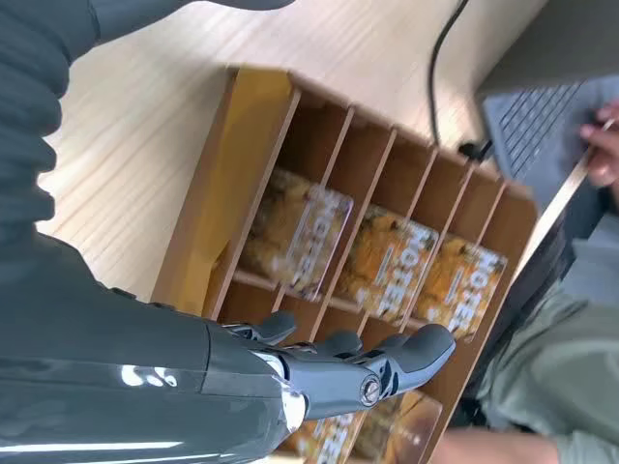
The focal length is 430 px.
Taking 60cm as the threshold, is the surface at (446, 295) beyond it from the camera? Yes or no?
No
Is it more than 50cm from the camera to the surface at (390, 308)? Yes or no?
No
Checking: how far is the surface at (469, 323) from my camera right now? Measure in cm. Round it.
25
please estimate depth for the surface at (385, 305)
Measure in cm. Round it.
25
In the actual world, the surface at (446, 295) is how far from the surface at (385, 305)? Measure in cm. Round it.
4
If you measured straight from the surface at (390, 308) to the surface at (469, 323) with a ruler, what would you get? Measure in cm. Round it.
5
